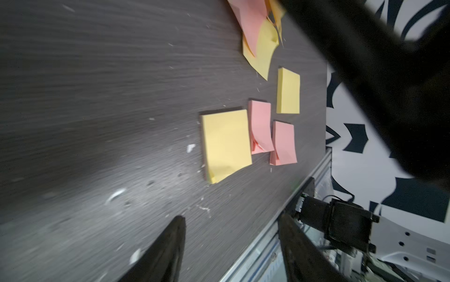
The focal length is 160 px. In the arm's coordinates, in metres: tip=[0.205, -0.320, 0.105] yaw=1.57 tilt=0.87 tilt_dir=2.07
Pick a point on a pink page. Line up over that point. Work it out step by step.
Pink page: at (258, 108)
Spot straight below the gripper: (165, 184)
Offset right in the picture ≈ 0.146 m
Offset up in the picture ≈ 0.076 m
Picture right, in the arm's axes = (cos(yaw), sin(yaw)) = (cos(1.57), sin(1.57)) = (0.001, 1.000)
Picture up, in the arm's axes = (-sin(yaw), cos(yaw)) = (-1.000, 0.001)
Move = offset right × picture right + offset up × picture up = 0.146 × (0.001, 1.000) + 0.076 × (-1.000, 0.001) = (-0.076, 0.146) m
New position = tip + move = (0.205, -0.320) + (-0.076, 0.146) = (0.129, -0.174) m
Length of the move = √((-0.076)² + 0.146²) = 0.165 m
Already lined up (within 0.02 m)? 0.165 ≥ 0.02, so no
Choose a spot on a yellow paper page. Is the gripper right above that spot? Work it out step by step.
Yellow paper page: at (225, 126)
Spot straight below the gripper: (165, 184)
Offset right in the picture ≈ 0.075 m
Offset up in the picture ≈ 0.051 m
Picture right, in the arm's axes = (cos(yaw), sin(yaw)) = (cos(1.57), sin(1.57)) = (0.001, 1.000)
Picture up, in the arm's axes = (-sin(yaw), cos(yaw)) = (-1.000, 0.001)
Move = offset right × picture right + offset up × picture up = 0.075 × (0.001, 1.000) + 0.051 × (-1.000, 0.001) = (-0.051, 0.075) m
New position = tip + move = (0.205, -0.320) + (-0.051, 0.075) = (0.154, -0.245) m
Length of the move = √((-0.051)² + 0.075²) = 0.091 m
Lined up (within 0.02 m)? 0.091 ≥ 0.02, so no
